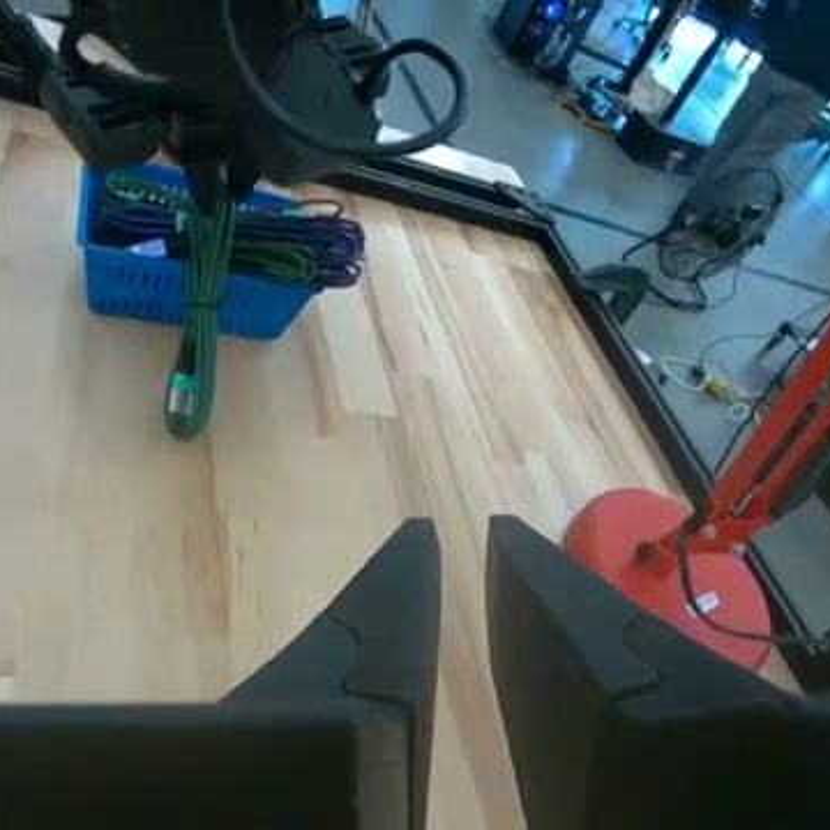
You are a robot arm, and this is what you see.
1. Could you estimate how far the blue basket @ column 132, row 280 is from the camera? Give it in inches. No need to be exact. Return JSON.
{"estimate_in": 18}
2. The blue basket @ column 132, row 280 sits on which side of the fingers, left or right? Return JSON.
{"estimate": "left"}
